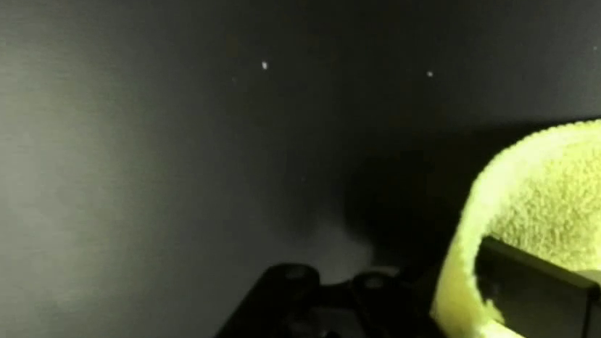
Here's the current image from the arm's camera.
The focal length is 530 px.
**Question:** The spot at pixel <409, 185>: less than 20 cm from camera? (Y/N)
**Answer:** Y.

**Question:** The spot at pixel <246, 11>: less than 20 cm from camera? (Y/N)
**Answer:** Y.

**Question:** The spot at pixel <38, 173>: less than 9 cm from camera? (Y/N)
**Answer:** N.

